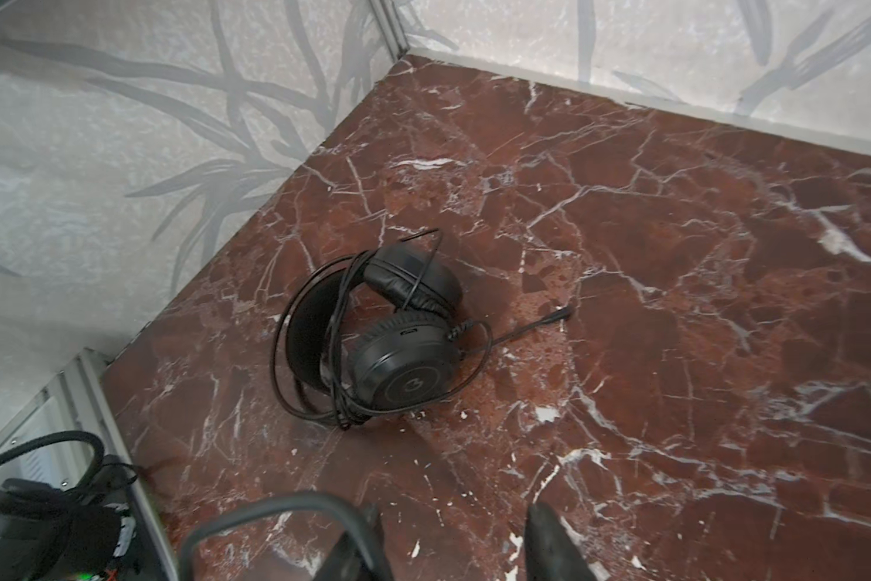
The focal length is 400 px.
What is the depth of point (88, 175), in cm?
54.4
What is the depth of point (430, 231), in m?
0.512
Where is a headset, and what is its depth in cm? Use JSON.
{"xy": [405, 357], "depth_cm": 32.9}
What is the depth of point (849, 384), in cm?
30.4
